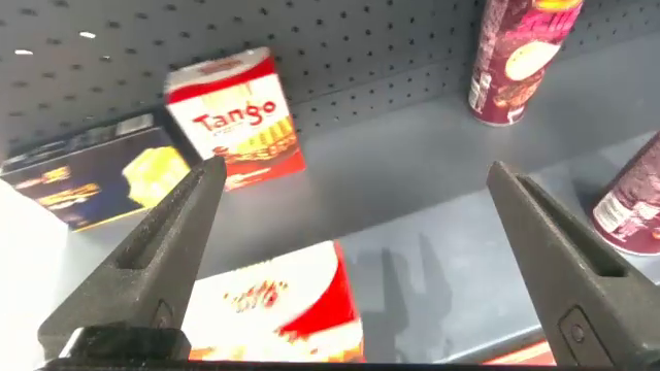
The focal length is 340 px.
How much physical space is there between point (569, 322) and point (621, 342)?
0.047 ft

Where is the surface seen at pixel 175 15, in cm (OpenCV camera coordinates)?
(-13.4, -15.2, 29.2)

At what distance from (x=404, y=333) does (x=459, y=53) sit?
0.33 meters

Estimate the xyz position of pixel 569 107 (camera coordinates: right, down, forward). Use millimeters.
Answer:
(300, -102, 417)

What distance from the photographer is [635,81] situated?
43.7cm

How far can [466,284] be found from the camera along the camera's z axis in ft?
0.99

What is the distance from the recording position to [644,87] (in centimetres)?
42.9

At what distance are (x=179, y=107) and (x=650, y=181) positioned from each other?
0.38 meters

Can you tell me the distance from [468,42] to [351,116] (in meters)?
0.16

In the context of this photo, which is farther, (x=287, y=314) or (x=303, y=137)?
(x=303, y=137)

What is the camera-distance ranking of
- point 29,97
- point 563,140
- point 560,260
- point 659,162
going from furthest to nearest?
point 563,140 > point 29,97 > point 659,162 > point 560,260

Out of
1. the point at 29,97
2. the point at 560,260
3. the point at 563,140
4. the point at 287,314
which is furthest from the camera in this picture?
the point at 563,140

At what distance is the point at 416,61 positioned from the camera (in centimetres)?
39.8

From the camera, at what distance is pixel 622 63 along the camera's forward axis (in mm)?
462

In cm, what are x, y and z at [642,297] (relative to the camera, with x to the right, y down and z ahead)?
(6.3, 2.2, 6.7)

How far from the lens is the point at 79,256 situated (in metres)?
0.38

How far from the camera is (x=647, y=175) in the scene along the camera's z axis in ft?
0.82

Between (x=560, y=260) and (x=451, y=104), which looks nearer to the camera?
(x=560, y=260)

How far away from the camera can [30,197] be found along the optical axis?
34.3cm

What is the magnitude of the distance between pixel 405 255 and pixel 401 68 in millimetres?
221

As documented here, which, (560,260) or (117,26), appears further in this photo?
(117,26)

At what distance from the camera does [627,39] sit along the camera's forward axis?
0.49 m

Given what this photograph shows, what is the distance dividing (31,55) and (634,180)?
1.654 feet
